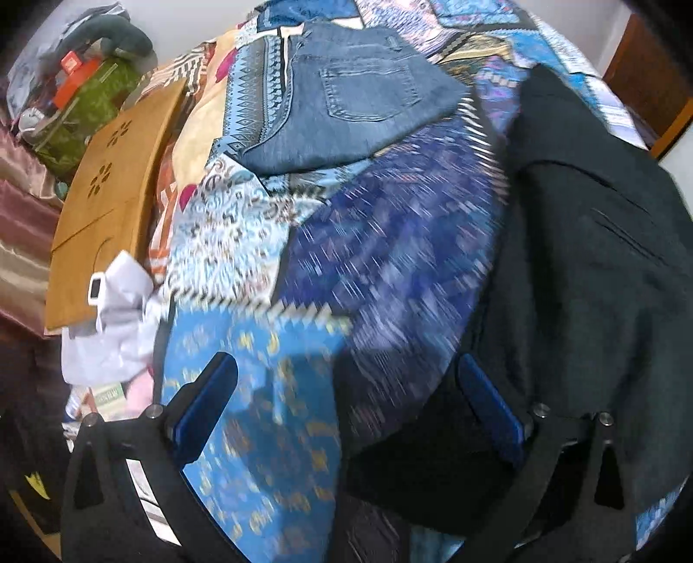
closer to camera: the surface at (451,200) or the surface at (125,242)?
the surface at (451,200)
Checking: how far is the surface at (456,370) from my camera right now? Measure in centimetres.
10.2 centimetres
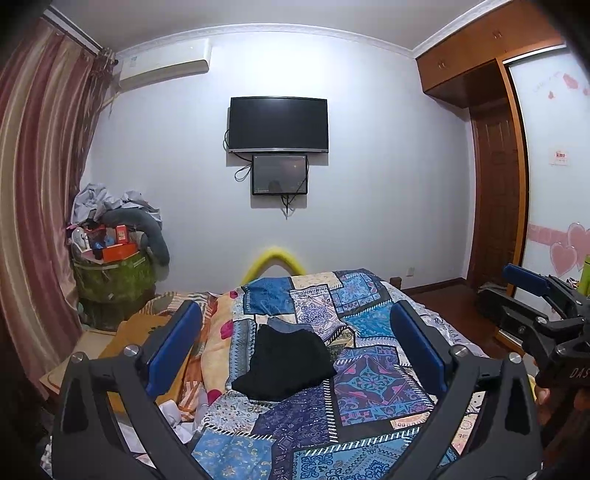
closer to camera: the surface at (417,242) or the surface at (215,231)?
the surface at (215,231)
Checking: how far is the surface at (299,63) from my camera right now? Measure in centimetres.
145.2 centimetres
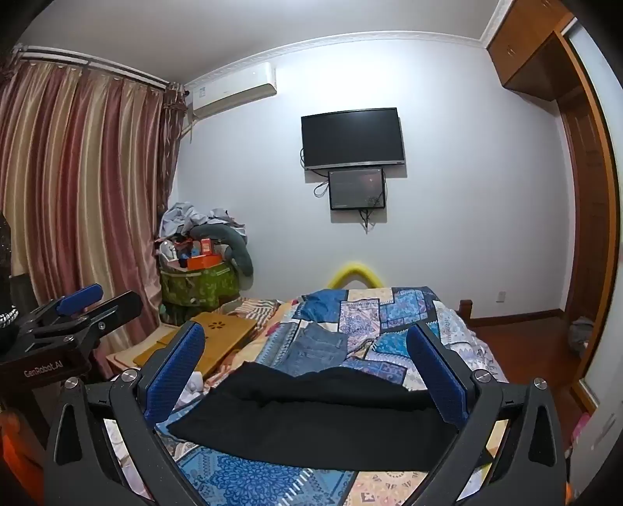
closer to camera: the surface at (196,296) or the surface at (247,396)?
the surface at (247,396)
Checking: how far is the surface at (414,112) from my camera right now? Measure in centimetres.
141.4 centimetres
